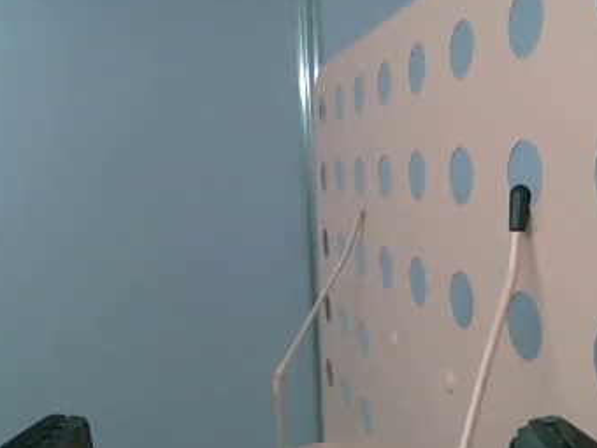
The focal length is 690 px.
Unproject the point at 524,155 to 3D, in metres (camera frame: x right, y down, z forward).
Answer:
(0.064, -0.019, 0.194)

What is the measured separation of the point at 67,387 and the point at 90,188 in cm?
23.0

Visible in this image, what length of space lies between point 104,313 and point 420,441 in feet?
1.97

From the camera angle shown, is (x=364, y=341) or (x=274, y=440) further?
(x=274, y=440)

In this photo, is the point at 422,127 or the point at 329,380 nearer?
the point at 422,127

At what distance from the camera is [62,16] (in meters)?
0.77

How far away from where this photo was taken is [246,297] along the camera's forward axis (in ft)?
3.07

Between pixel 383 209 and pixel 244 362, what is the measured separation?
655 mm

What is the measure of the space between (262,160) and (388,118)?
25.08 inches

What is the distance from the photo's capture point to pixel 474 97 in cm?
22.4

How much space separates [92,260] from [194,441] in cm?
27.7

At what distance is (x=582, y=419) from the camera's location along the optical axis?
0.17 meters

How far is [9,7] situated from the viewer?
2.416 ft

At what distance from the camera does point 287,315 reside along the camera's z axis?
3.209ft

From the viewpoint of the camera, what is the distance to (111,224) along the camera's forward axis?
0.81 metres

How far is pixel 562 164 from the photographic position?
175mm

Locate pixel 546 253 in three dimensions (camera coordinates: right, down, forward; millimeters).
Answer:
(66, 8, 183)

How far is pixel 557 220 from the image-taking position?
0.585 feet

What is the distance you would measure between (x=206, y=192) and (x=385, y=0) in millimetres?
325

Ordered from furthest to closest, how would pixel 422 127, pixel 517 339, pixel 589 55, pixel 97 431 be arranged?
1. pixel 97 431
2. pixel 422 127
3. pixel 517 339
4. pixel 589 55

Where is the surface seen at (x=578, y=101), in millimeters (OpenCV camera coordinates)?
(69, -30, 168)

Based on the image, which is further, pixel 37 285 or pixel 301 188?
pixel 301 188

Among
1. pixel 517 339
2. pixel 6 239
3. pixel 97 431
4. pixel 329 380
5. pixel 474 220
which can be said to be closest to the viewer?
pixel 517 339
